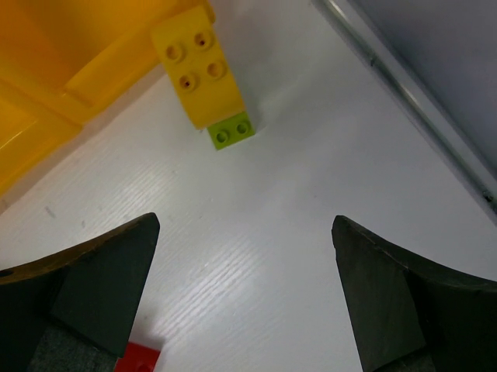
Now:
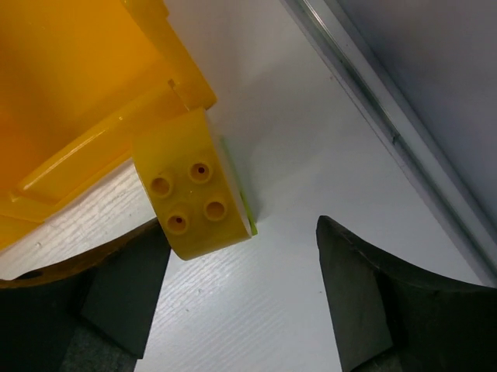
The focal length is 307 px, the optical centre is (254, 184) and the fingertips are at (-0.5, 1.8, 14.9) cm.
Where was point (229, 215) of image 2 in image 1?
[225, 75]
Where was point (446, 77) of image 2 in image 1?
out of view
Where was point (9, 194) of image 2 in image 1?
[58, 91]
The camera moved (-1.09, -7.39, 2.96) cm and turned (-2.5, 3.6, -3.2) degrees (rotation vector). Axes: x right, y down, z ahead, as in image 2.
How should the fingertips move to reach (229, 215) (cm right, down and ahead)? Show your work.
In image 1: (225, 75)
Lens distortion: small
Corrected for the turn = (225, 75) rotated by (2.5, -3.6, 3.2) degrees = (211, 57)
Parallax in y = 57 - 215 = -158 px
Pixels from centre = 57 - 184 = -127 px
Depth = (focal length * move down - pixels from centre * move ahead) / parallax = (307 * (-7.39) - (-127) * 2.96) / (-158) = (-2268.73 - (-375.92)) / (-158) = -1892.81 / (-158) = 12.0 cm
Right of the camera = (x - centre x) * depth / focal length = (229 - 254) * 12.0 / 307 = -1.0 cm
Down from the camera = (y - centre y) * depth / focal length = (215 - 184) * 12.0 / 307 = 1.2 cm
Offset = (right, down, depth) - fingertips = (-1.0, 1.2, 12.0) - (-0.5, 1.8, 14.9) = (-0.5, -0.6, -2.9) cm
Between the fingers? no
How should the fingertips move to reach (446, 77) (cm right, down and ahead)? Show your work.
In image 1: out of view, so can't triangulate
Depth ≈ 15.7 cm
Right of the camera ≈ 9.9 cm
Down from the camera ≈ -5.6 cm
Offset = (right, down, depth) - fingertips = (9.9, -5.6, 15.7) - (-0.5, 1.8, 14.9) = (10.4, -7.4, 0.8) cm
Between the fingers? no
